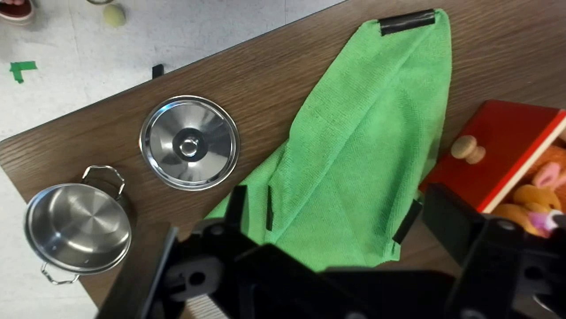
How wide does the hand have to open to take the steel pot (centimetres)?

Approx. 10.0 cm.

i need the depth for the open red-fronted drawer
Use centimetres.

Approx. 24.7 cm.

